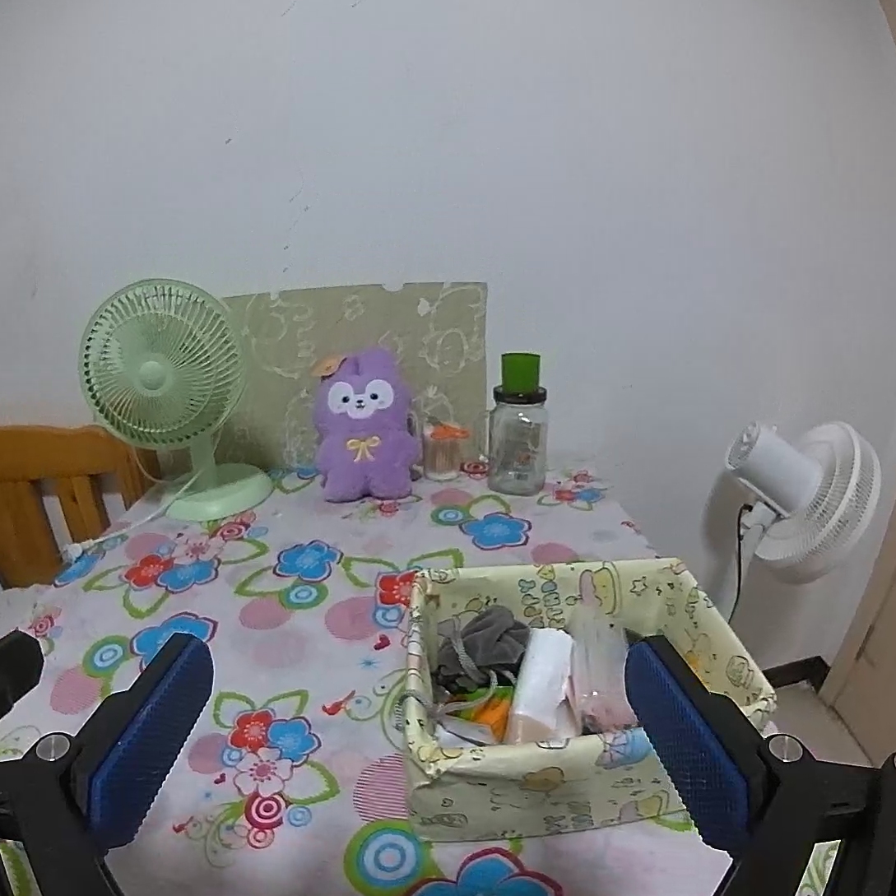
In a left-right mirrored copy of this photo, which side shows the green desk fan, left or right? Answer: right
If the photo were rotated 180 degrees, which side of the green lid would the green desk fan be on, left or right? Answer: right
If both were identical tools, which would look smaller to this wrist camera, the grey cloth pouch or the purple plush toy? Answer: the purple plush toy
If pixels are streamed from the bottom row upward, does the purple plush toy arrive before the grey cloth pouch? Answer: no
